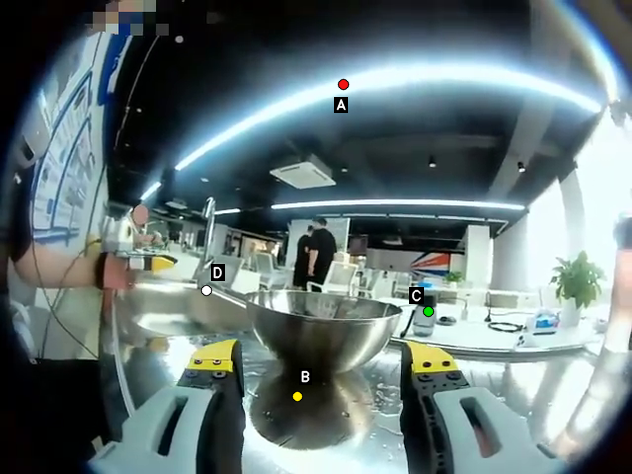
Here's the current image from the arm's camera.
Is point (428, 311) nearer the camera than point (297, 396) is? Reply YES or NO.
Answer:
NO
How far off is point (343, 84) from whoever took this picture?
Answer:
About 1.65 m from the camera.
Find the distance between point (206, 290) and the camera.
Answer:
The depth is 0.63 m.
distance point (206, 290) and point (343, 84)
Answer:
Roughly 2.11 m in a straight line.
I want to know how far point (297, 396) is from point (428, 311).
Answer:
Somewhere around 0.50 m.
